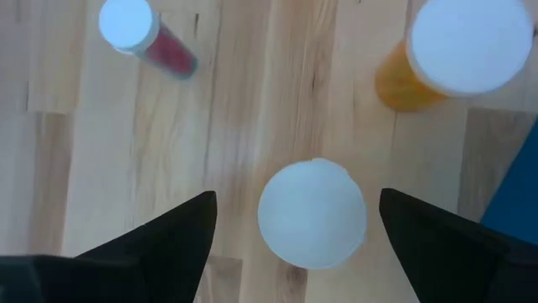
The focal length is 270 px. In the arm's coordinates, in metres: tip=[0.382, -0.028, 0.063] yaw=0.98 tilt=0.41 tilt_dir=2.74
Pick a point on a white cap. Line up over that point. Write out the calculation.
White cap: pixel (312, 215)
Where the gripper would land: (296, 200)
Offset right in the image ≈ 0.006 m
Offset up in the image ≈ -0.006 m
Image right, in the arm's axes = (cos(yaw), sin(yaw)) = (cos(0.98), sin(0.98)) = (0.557, 0.830)
Image up, in the arm's axes = (-sin(yaw), cos(yaw)) = (-0.830, 0.557)
Move = offset right * image right + offset up * image up = 0.006 * (0.557, 0.830) + (-0.006) * (-0.830, 0.557) = (0.008, 0.002) m
Target = tip + move = (0.382, -0.028) + (0.008, 0.002) = (0.390, -0.026) m
Length of the move = sqrt(0.008^2 + 0.002^2) = 0.008 m
Already lined up (within 0.02 m)? 0.008 < 0.02, so yes
